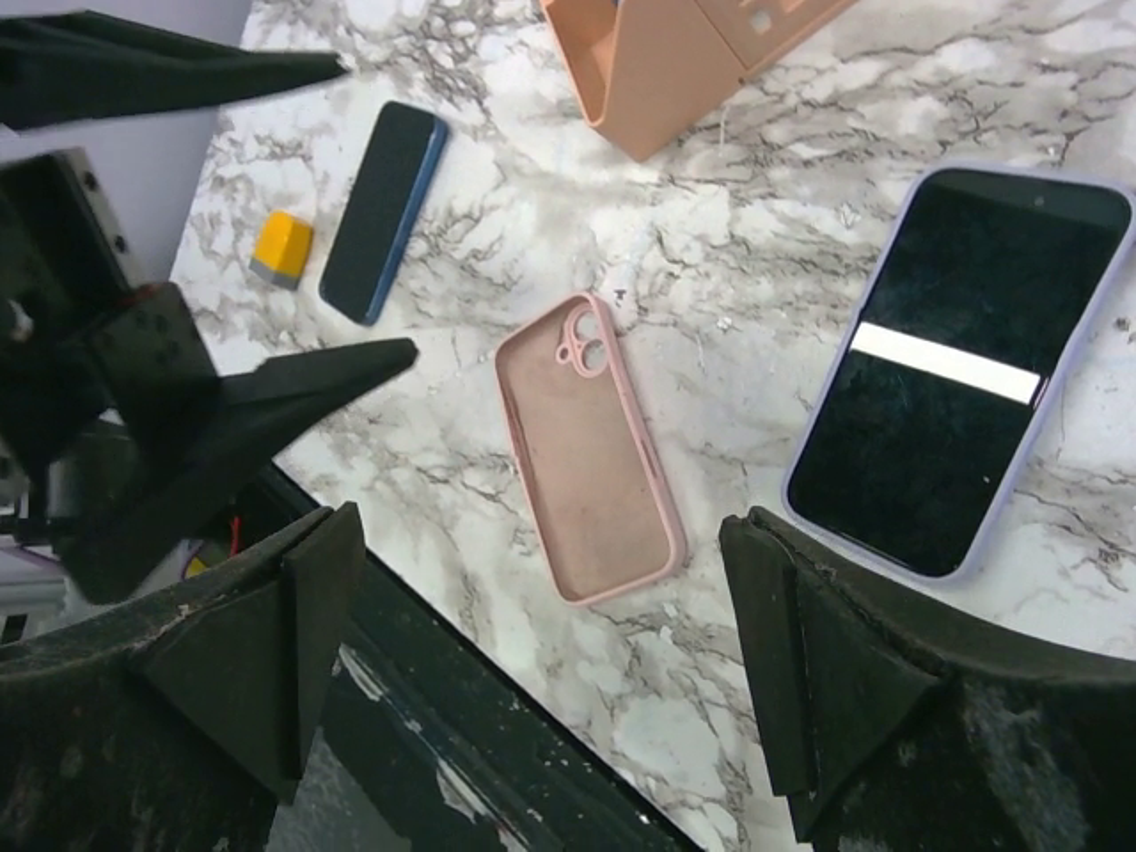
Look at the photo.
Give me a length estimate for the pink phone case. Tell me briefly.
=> 15.4 centimetres, roughly.
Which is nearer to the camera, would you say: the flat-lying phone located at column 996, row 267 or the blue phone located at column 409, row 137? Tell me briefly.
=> The flat-lying phone is in front.
